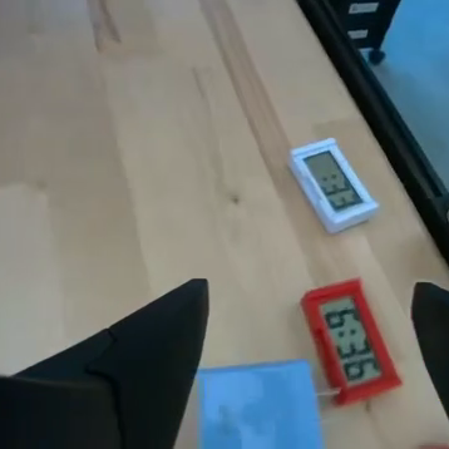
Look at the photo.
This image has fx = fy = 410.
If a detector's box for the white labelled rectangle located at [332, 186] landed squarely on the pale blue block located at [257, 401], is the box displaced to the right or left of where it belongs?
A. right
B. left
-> B
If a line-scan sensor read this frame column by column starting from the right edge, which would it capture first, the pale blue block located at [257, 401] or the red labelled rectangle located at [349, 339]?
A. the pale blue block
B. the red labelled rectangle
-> B
